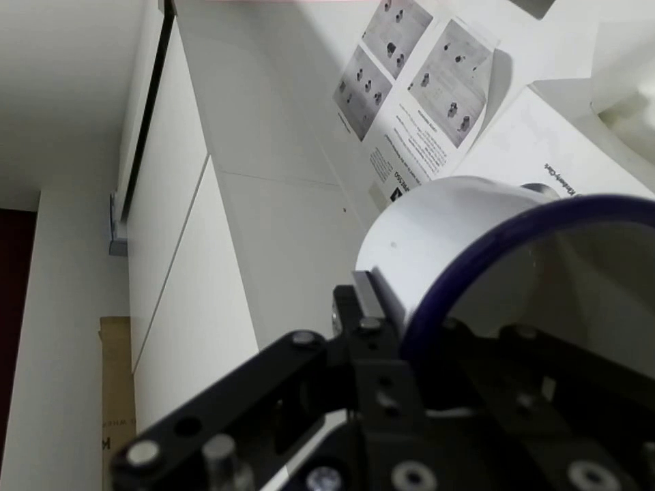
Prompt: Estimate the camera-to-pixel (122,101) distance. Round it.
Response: 1.5 meters, roughly.

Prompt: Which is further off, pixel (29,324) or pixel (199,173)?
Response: Pixel (29,324) is more distant.

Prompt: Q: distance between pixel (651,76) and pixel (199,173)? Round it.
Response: The distance is about 0.6 meters.

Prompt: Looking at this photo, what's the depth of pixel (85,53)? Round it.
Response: 1.3 meters.

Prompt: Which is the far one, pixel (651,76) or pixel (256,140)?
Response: Pixel (256,140).

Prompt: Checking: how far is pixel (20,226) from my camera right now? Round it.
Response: Approximately 1.6 meters.

